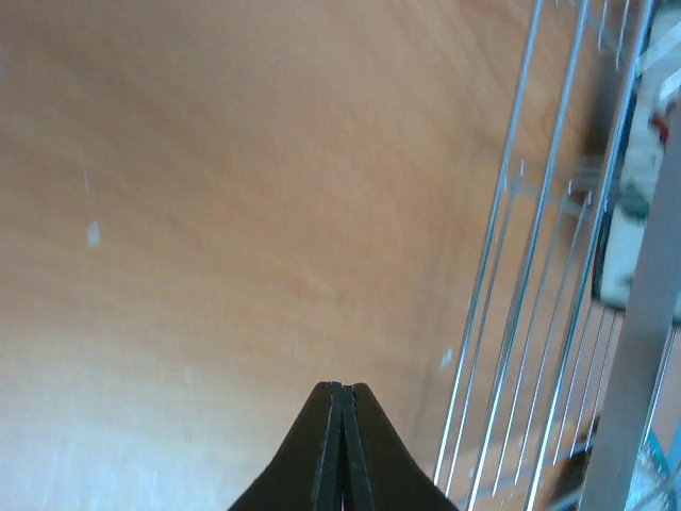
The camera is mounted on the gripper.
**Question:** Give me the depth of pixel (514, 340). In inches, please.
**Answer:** About 12.1 inches from the camera.

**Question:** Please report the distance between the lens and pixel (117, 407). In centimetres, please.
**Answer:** 14.8 centimetres from the camera.

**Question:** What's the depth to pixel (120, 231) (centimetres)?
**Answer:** 13.8 centimetres, roughly.

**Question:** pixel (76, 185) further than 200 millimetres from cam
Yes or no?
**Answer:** No

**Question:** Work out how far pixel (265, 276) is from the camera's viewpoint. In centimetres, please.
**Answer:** Its depth is about 17.4 centimetres.

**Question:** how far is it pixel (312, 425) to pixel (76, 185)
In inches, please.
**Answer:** That's roughly 4.3 inches.

